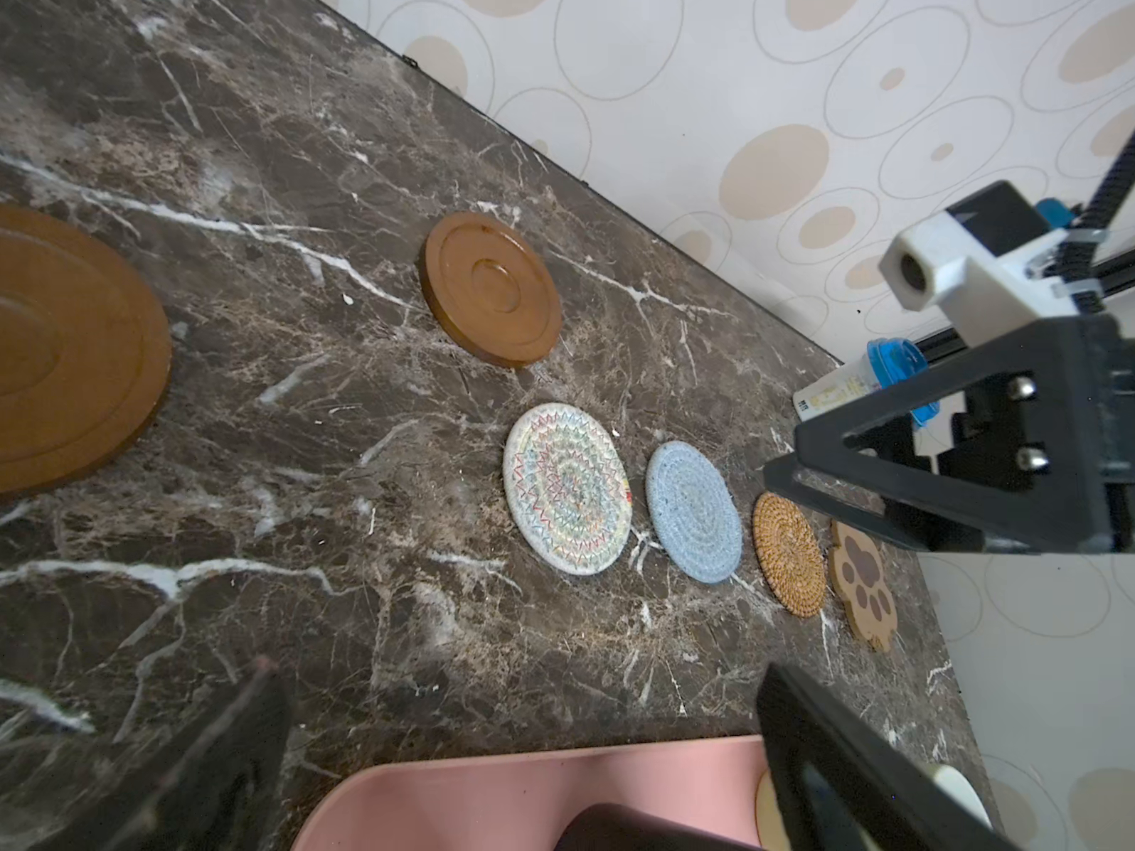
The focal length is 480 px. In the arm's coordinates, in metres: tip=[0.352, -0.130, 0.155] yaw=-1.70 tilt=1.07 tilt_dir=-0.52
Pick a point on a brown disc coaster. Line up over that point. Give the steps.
Brown disc coaster: at (782, 535)
Spot straight below the gripper: (319, 697)
Offset right in the picture ~ 0.388 m
Offset up in the picture ~ 0.118 m
Picture right, in the arm's axes = (cos(yaw), sin(yaw)) = (cos(-1.70), sin(-1.70)) = (-0.129, -0.992)
Picture up, in the arm's axes = (-sin(yaw), cos(yaw)) = (0.992, -0.129)
Move = offset right * picture right + offset up * picture up = 0.388 * (-0.129, -0.992) + 0.118 * (0.992, -0.129) = (0.067, -0.400) m
Target = tip + move = (0.352, -0.130) + (0.067, -0.400) = (0.419, -0.530) m
Distance to move = sqrt(0.067**2 + (-0.400)**2) = 0.406 m
Lined up before moving (within 0.02 m)? 0.406 >= 0.02, so no
